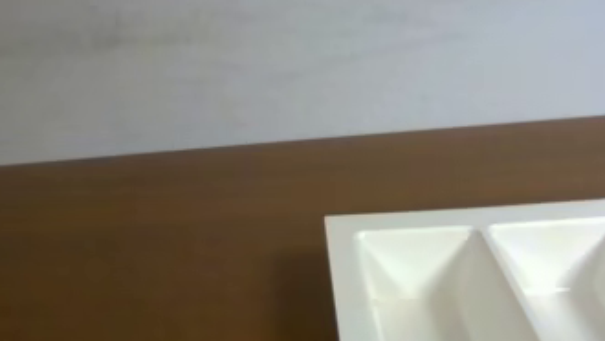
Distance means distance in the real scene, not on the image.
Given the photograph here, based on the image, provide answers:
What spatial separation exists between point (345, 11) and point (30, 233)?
1.146 ft

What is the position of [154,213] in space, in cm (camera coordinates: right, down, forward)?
(-12.7, 3.7, 50.1)

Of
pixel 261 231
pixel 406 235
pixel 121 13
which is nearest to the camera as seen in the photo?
pixel 406 235

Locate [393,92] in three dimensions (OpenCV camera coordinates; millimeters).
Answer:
(88, -76, 613)

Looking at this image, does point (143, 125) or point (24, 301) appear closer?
point (24, 301)

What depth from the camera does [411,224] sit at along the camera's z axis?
0.38 metres

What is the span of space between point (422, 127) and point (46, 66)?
38.3cm

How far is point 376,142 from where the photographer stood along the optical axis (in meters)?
0.61

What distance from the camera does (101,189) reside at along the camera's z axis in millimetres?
547

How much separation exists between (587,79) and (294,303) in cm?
40.7

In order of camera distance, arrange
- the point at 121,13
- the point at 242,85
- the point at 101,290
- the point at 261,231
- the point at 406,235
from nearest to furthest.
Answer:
the point at 406,235 < the point at 101,290 < the point at 261,231 < the point at 121,13 < the point at 242,85

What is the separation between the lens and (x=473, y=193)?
0.50m

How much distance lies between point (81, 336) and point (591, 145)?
469mm

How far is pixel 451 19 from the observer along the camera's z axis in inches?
23.19

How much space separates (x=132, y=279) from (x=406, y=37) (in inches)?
13.66

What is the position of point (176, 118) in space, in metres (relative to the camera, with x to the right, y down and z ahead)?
(-0.129, -0.053, 0.606)

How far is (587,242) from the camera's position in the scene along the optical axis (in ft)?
1.23

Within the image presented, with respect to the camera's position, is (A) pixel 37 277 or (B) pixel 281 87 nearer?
(A) pixel 37 277

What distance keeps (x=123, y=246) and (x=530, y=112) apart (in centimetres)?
42.4

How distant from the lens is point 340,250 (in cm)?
35.1

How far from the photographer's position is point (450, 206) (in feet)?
1.59

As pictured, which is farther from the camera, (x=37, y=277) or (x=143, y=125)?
(x=143, y=125)

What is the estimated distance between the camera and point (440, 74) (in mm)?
609
